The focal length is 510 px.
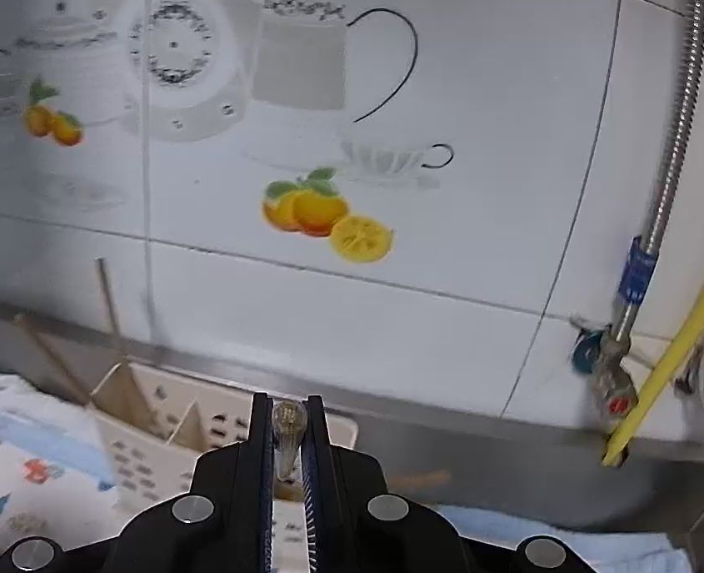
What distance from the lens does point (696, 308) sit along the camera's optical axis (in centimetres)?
35.1

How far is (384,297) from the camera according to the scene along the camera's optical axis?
404 mm

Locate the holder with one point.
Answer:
(164, 430)

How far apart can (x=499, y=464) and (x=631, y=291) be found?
0.204 meters

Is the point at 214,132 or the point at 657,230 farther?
the point at 214,132

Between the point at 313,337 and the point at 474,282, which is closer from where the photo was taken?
the point at 474,282

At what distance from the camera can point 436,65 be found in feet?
1.039

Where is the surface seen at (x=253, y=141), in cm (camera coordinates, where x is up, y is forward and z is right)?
(10.5, 35.7, -7.0)

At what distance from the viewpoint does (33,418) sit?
0.457 meters

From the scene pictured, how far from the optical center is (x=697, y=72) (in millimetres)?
246

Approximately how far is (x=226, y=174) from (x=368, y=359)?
0.629 feet

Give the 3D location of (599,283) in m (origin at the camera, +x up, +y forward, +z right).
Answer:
(0.002, 0.372, 0.196)

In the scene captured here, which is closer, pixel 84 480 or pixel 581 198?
pixel 581 198

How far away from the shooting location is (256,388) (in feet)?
1.433

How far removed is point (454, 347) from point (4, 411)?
47.4cm

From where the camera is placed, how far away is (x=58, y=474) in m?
0.422

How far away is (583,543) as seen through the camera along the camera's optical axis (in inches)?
17.51

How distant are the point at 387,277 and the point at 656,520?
421 millimetres
